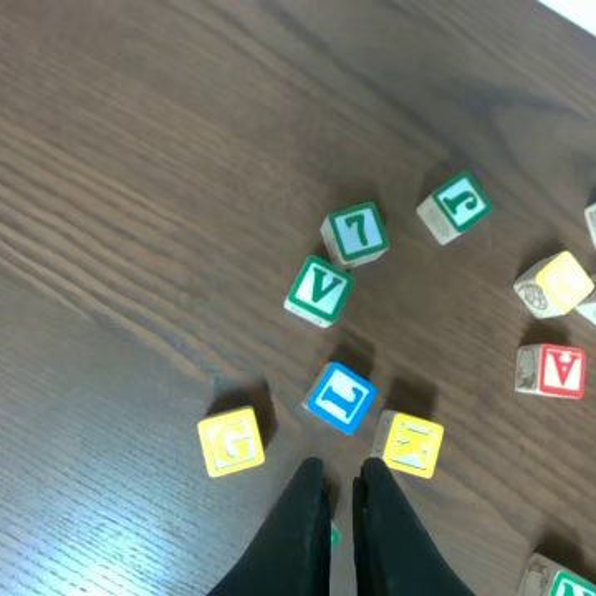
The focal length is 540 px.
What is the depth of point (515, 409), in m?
0.344
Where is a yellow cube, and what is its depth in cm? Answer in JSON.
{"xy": [230, 441], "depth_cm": 28.4}
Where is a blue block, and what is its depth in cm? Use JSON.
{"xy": [341, 396], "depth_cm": 29.7}
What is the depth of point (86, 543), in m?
0.293
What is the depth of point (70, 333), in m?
0.307
